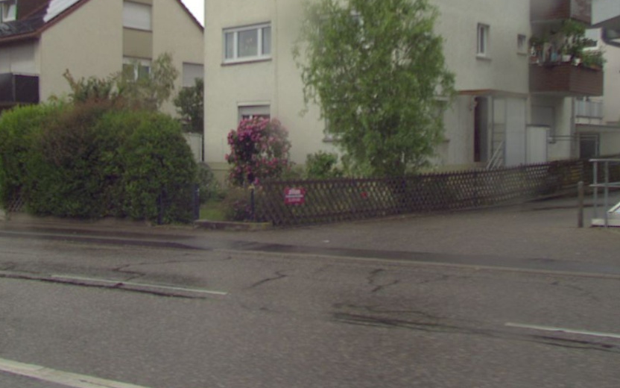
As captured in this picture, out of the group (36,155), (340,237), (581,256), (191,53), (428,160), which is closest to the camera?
(581,256)

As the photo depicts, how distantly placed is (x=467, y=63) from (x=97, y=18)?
17.1 metres

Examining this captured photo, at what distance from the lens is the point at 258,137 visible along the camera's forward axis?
24048 millimetres

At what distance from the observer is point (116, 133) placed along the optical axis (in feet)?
52.5

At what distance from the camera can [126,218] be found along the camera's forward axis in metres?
16.2

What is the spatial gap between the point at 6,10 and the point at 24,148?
20784 mm

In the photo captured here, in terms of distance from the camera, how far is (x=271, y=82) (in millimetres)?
26336

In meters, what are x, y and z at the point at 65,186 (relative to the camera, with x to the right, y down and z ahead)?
(-5.59, -0.17, 16.54)

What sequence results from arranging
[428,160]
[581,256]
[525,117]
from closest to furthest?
[581,256] → [428,160] → [525,117]

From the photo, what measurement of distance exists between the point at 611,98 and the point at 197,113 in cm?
2510

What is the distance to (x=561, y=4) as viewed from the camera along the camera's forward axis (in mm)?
29006

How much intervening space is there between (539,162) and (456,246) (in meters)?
17.2

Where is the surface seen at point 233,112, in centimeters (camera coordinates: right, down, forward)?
(-288, -297, 2763)

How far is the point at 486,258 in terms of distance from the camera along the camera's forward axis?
10.6 meters

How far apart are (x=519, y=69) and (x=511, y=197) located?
8288 mm

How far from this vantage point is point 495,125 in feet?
90.2

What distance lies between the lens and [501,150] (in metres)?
27.5

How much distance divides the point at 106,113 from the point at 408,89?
23.9 feet

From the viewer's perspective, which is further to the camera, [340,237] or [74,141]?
[74,141]

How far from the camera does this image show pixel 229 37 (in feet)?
92.0

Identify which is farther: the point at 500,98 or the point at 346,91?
the point at 500,98

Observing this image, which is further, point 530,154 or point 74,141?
point 530,154

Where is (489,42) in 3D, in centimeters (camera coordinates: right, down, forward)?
(638, -527, 2717)
